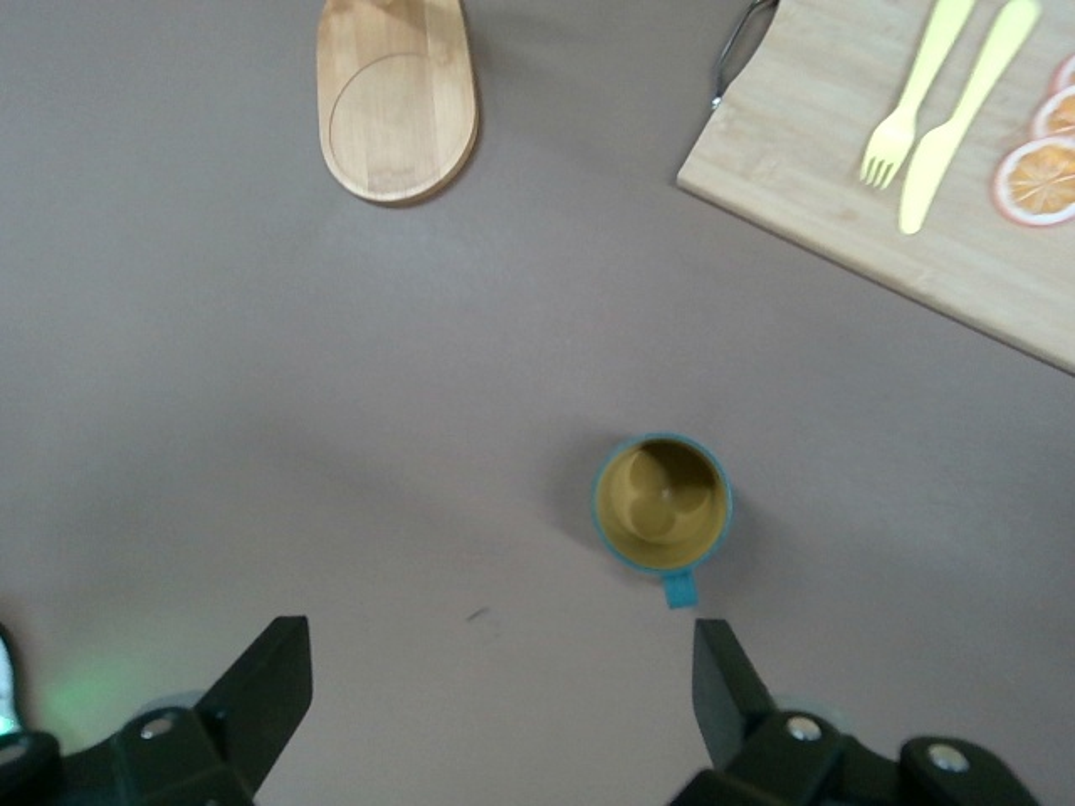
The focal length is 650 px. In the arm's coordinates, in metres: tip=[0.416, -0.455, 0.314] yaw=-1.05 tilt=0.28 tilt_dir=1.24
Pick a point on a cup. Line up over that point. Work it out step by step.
Cup: at (662, 491)
Where the gripper would land: (613, 543)
Offset right in the picture ≈ 0.038 m
Offset up in the picture ≈ 0.038 m
Picture right, in the arm's axes = (cos(yaw), sin(yaw)) = (cos(-1.05), sin(-1.05)) = (0.498, -0.867)
Picture up, in the arm's axes = (-sin(yaw), cos(yaw)) = (0.867, 0.498)
Move = offset right * picture right + offset up * picture up = 0.038 * (0.498, -0.867) + 0.038 * (0.867, 0.498) = (0.052, -0.014) m
Goal = tip + move = (0.416, -0.455) + (0.052, -0.014) = (0.468, -0.469) m
Length of the move = sqrt(0.052^2 + (-0.014)^2) = 0.054 m
Already lined up (within 0.02 m)? 0.054 >= 0.02, so no
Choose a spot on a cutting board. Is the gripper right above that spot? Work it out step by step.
Cutting board: at (775, 158)
Where the gripper would land: (613, 543)
Offset right in the picture ≈ 0.128 m
Offset up in the picture ≈ 0.274 m
Picture right, in the arm's axes = (cos(yaw), sin(yaw)) = (cos(-1.05), sin(-1.05)) = (0.498, -0.867)
Picture up, in the arm's axes = (-sin(yaw), cos(yaw)) = (0.867, 0.498)
Move = offset right * picture right + offset up * picture up = 0.128 * (0.498, -0.867) + 0.274 * (0.867, 0.498) = (0.301, 0.025) m
Goal = tip + move = (0.416, -0.455) + (0.301, 0.025) = (0.717, -0.430) m
Length of the move = sqrt(0.301^2 + 0.025^2) = 0.302 m
Lined up (within 0.02 m)? 0.302 >= 0.02, so no
